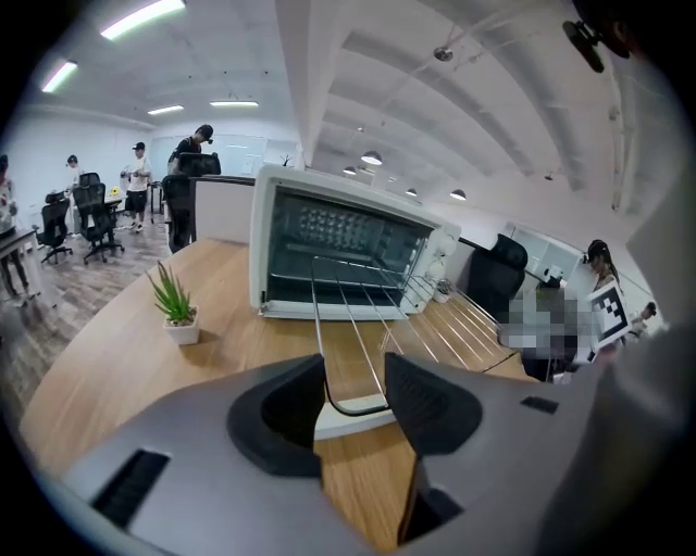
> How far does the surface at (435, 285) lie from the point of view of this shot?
In this image, the depth of the surface at (435, 285) is roughly 39.1 centimetres.
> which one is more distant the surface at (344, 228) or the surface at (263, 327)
In this photo, of the surface at (344, 228) and the surface at (263, 327), the more distant one is the surface at (344, 228).
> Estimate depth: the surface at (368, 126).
Measured from the camera, the surface at (368, 126) is 347.3 centimetres away.
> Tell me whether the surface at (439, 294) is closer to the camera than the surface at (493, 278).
Yep
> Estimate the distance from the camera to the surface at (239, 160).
Along the camera's viewing axis, the surface at (239, 160) is 347.0 centimetres out.
